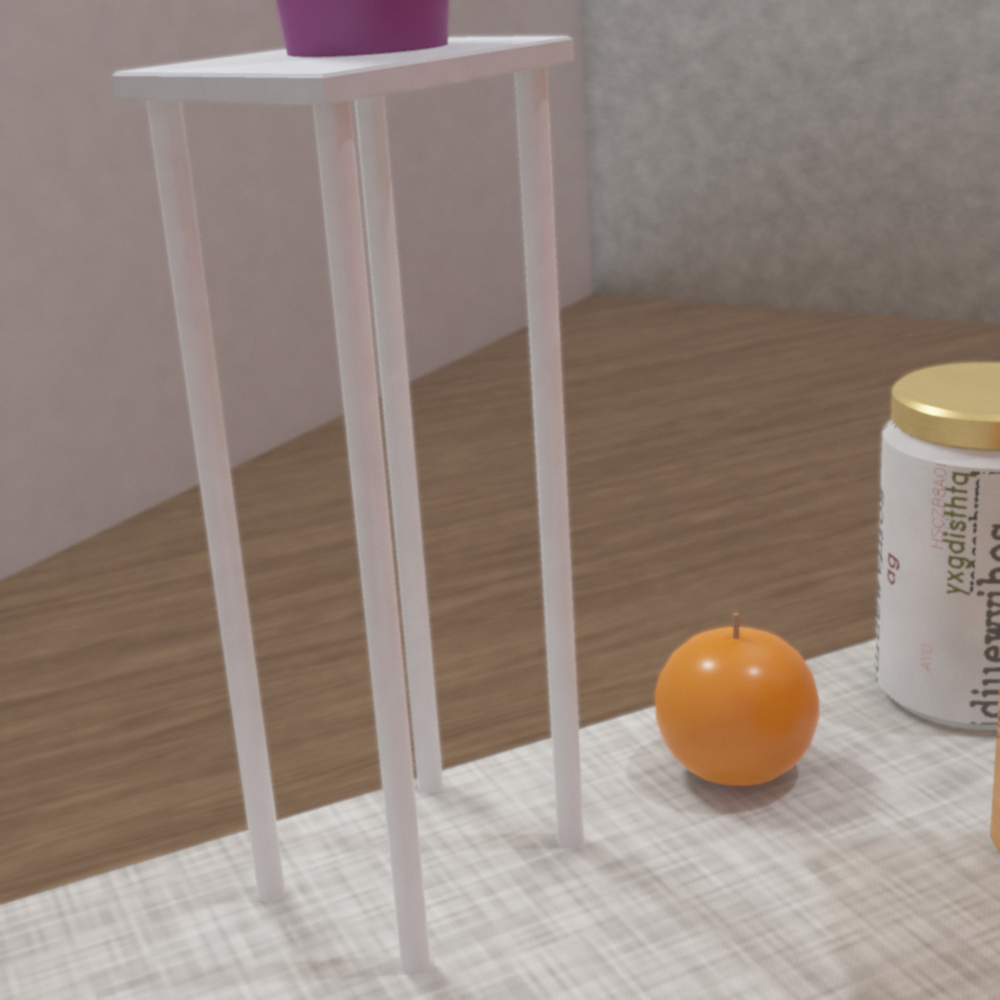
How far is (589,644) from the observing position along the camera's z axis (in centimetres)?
232.2

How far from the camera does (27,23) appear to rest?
8.519 ft

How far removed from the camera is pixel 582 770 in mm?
613

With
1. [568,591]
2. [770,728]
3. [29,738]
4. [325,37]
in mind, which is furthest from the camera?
[29,738]

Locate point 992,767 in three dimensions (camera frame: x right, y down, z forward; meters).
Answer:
(0.195, 0.106, 0.596)

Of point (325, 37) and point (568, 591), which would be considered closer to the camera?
point (325, 37)

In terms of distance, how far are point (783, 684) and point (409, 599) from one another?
14.5cm

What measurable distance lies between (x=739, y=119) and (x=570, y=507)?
170.4cm

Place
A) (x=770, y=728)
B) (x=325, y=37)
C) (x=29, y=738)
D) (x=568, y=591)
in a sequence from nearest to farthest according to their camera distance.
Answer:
1. (x=325, y=37)
2. (x=568, y=591)
3. (x=770, y=728)
4. (x=29, y=738)

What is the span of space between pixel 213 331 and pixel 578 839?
266.3cm

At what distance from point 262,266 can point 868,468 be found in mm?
1331

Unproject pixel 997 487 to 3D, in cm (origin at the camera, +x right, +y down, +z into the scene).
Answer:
(19.1, -0.5, 57.9)

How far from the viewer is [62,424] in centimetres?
278.7

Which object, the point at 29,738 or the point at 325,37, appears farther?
the point at 29,738

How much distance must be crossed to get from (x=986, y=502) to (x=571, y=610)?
17.6cm

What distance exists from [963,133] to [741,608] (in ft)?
6.418

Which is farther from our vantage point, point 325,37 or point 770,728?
point 770,728

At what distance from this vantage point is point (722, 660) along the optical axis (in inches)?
22.57

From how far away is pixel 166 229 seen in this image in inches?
18.02

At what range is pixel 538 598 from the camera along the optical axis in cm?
249.3

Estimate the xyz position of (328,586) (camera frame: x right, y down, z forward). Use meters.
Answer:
(-0.295, 0.149, 2.592)

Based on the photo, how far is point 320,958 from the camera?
0.510m

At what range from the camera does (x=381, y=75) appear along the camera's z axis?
1.329 ft
